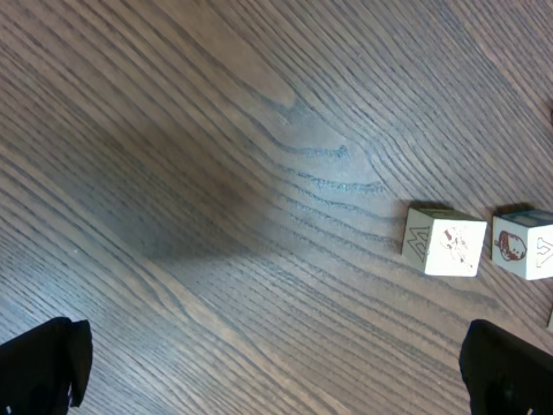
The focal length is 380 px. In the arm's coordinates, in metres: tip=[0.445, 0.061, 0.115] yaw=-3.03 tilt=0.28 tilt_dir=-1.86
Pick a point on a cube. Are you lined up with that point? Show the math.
Cube: at (444, 242)
Going straight down, the gripper lands at: (236, 225)
Error right in the image ≈ 0.107 m
Error up in the image ≈ -0.003 m
Image right, in the arm's axes = (cos(yaw), sin(yaw)) = (cos(-3.03), sin(-3.03)) = (-0.994, -0.111)
Image up, in the arm's axes = (-sin(yaw), cos(yaw)) = (0.111, -0.994)
Move = error right × image right + error up × image up = 0.107 × (-0.994, -0.111) + (-0.003) × (0.111, -0.994) = (-0.107, -0.009) m
Target = tip + move = (0.445, 0.061) + (-0.107, -0.009) = (0.338, 0.052) m
Length of the move = √((-0.107)² + (-0.009)²) = 0.107 m
Lined up (within 0.02 m)? 0.107 ≥ 0.02, so no
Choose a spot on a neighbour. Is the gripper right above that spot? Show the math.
Neighbour: at (537, 243)
Going straight down, the gripper lands at: (236, 225)
Error right in the image ≈ 0.161 m
Error up in the image ≈ -0.005 m
Image right, in the arm's axes = (cos(yaw), sin(yaw)) = (cos(-3.03), sin(-3.03)) = (-0.994, -0.111)
Image up, in the arm's axes = (-sin(yaw), cos(yaw)) = (0.111, -0.994)
Move = error right × image right + error up × image up = 0.161 × (-0.994, -0.111) + (-0.005) × (0.111, -0.994) = (-0.161, -0.013) m
Target = tip + move = (0.445, 0.061) + (-0.161, -0.013) = (0.284, 0.048) m
Length of the move = √((-0.161)² + (-0.013)²) = 0.162 m
Lined up (within 0.02 m)? 0.162 ≥ 0.02, so no
